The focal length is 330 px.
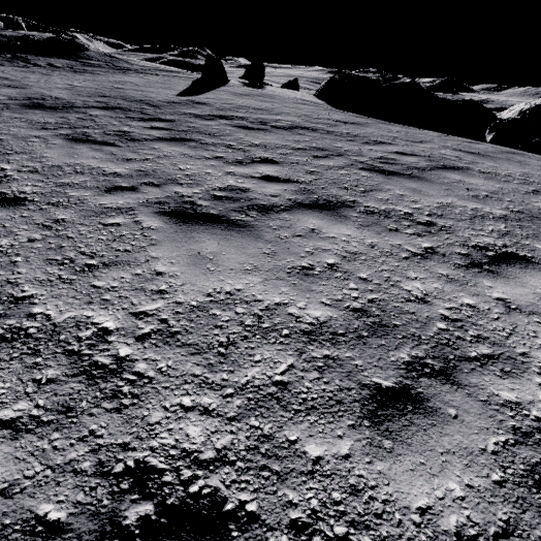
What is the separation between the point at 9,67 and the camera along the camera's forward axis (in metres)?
15.6

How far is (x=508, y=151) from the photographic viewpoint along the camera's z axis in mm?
9798

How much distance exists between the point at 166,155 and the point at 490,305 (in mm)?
5404

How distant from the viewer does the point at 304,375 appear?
2080mm

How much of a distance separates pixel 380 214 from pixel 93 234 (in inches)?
140

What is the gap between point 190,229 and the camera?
359cm

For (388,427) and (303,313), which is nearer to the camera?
(388,427)

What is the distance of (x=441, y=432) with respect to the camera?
186cm

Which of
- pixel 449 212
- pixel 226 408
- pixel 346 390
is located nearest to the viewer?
pixel 226 408

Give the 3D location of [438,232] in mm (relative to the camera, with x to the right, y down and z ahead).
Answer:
(2078, -470, 4225)

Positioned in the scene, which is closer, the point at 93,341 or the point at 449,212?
the point at 93,341

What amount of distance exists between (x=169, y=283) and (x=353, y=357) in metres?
1.56

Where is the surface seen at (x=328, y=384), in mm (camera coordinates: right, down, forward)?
(352, 696, 2041)

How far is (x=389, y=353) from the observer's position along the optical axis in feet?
7.63

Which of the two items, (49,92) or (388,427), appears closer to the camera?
(388,427)

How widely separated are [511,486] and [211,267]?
2413mm

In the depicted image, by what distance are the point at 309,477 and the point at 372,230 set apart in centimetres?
307

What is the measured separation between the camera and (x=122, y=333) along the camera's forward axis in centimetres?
220

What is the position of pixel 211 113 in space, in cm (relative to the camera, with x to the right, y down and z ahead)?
(-187, -493, 1024)

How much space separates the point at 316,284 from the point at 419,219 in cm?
239

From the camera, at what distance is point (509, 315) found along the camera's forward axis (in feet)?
9.42

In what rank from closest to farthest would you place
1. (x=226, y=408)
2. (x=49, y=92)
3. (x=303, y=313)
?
1. (x=226, y=408)
2. (x=303, y=313)
3. (x=49, y=92)

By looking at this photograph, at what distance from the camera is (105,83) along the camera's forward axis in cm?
1372
